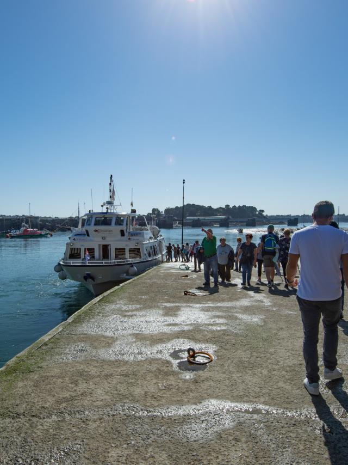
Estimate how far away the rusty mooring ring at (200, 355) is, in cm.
508.6
